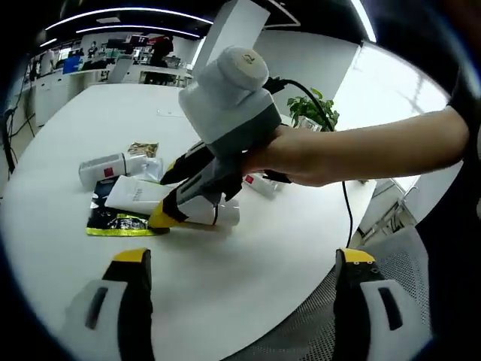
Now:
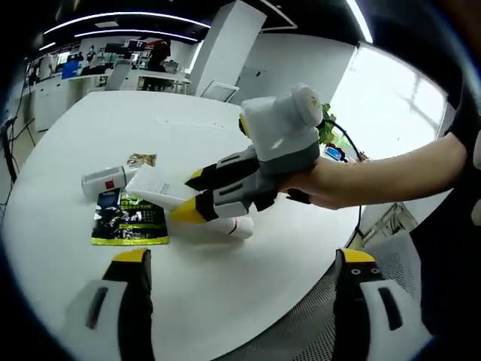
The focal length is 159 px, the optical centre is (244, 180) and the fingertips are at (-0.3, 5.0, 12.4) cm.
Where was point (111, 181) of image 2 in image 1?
[110, 168]
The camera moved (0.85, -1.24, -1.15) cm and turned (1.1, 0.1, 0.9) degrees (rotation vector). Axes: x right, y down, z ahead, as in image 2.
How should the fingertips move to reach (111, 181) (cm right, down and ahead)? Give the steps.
Match in image 1: (110, 168)
Lens distortion: too large to triangulate
Depth ≈ 18.8 cm
Right of the camera ≈ -21.1 cm
Down from the camera ≈ 0.2 cm
Offset = (right, down, depth) − fingertips = (-21.1, 0.2, 18.8) − (-0.3, 5.0, 12.4) = (-20.8, -4.8, 6.4) cm
Is that point where the fingertips would close? no
